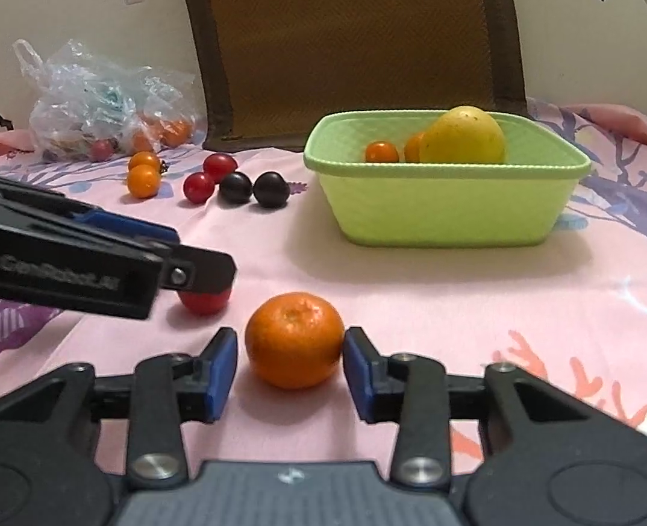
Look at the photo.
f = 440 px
Check: the spot at pixel (249, 247) nearer than 6 in to camera? (Y/N)
N
Check: the spot at pixel (308, 266) nearer than 20 in to camera? (Y/N)
Y
Check: the spot at pixel (289, 416) nearer than 4 in to camera? (Y/N)
N
Check: the spot at pixel (215, 88) nearer than 50 in to camera? (Y/N)
Y
Check: the spot at pixel (478, 65) nearer than 40 in to camera? (Y/N)
Y
Check: the spot at pixel (81, 117) nearer than 30 in to camera? (Y/N)
Y
From where this photo was taken, how far away is the spot at pixel (597, 197)?
12 in
If I drew a straight line from the spot at pixel (81, 117) to the spot at pixel (478, 65), how long would it be?
19 in
